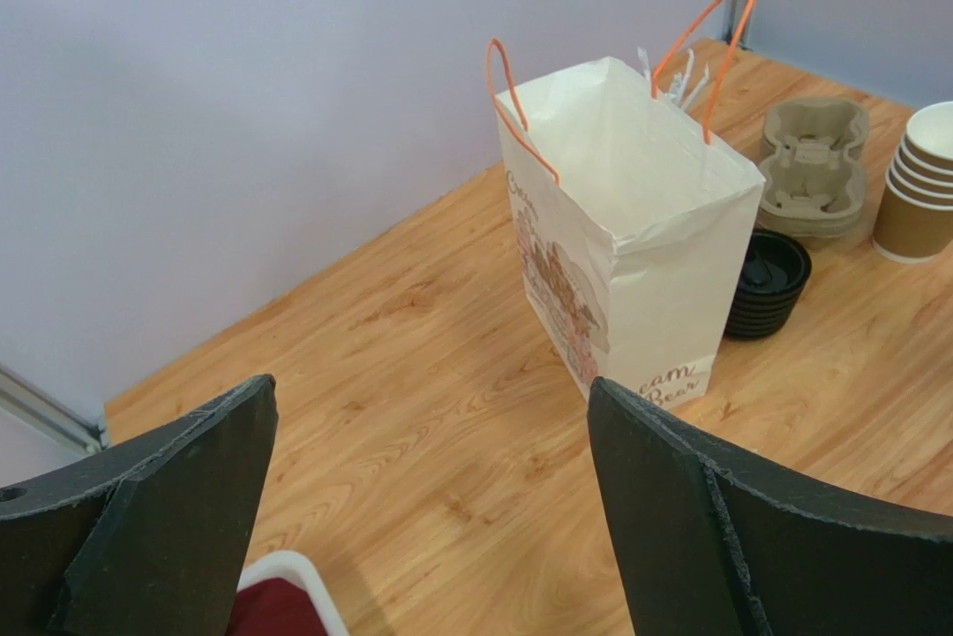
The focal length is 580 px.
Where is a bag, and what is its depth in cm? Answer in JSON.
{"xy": [634, 193], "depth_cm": 52.1}
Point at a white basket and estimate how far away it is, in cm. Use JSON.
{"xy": [286, 564], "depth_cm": 46.8}
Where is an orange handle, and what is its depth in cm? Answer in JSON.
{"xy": [493, 45], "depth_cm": 75.4}
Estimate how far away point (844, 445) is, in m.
0.518
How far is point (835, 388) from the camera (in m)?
0.552
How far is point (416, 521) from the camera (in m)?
0.574
